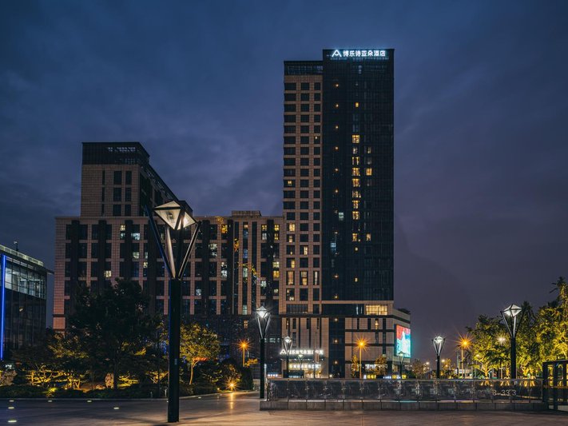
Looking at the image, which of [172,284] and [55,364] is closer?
[172,284]

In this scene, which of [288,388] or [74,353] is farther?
[74,353]

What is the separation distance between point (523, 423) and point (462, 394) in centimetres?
797

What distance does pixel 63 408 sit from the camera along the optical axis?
3525 centimetres

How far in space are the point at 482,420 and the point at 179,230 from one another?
14.3 m

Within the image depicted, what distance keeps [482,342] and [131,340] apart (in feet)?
117

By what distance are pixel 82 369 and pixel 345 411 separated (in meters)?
23.8

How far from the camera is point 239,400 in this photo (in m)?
44.0

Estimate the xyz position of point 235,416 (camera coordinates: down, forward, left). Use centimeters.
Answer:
(848, 2892, 203)

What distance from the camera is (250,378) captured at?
7421 cm

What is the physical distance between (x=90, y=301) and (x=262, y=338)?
46.0ft

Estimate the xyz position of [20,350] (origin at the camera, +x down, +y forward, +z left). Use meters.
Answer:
(10.78, 54.61, 20.68)

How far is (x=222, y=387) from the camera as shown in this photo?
65.7 metres

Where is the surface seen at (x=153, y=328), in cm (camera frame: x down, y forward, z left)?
(865, 5189, 972)

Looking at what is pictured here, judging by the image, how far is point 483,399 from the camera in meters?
34.9

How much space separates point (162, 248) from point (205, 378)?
39.3 meters

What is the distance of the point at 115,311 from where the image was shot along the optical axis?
2020 inches

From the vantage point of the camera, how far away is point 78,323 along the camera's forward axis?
51.6 metres

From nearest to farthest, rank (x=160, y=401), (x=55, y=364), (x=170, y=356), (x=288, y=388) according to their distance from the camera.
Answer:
(x=170, y=356)
(x=288, y=388)
(x=160, y=401)
(x=55, y=364)

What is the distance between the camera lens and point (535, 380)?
35.8 m

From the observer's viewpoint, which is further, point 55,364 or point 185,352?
point 185,352

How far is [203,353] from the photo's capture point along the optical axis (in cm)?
6504

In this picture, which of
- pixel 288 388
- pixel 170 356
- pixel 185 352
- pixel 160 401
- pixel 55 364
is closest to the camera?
pixel 170 356
